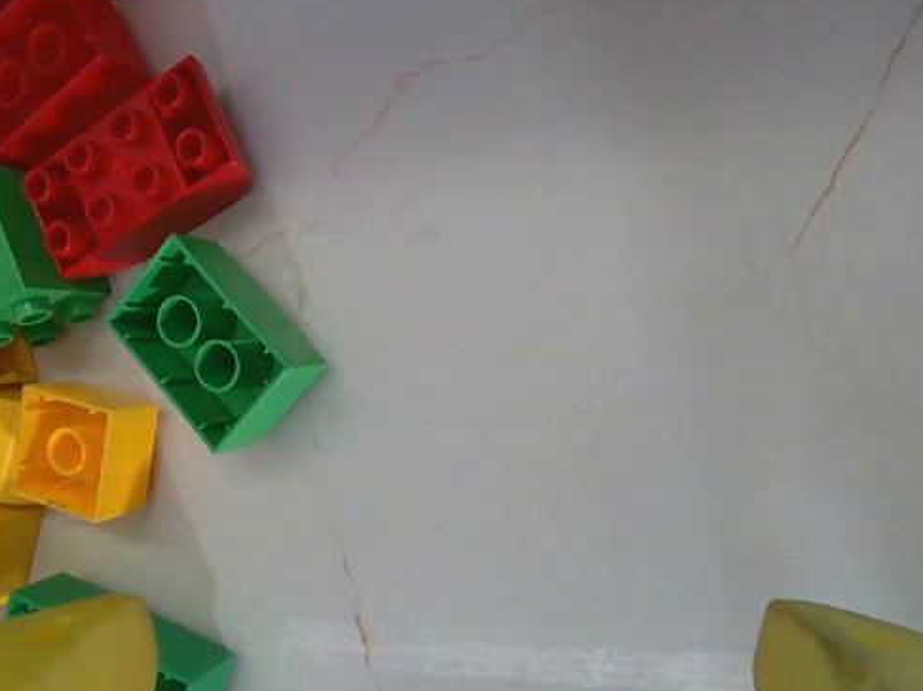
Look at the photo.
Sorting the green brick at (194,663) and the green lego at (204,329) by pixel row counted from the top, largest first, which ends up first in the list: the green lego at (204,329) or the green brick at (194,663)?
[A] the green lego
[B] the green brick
[B]
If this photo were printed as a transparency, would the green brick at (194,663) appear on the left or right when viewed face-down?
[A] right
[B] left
[A]
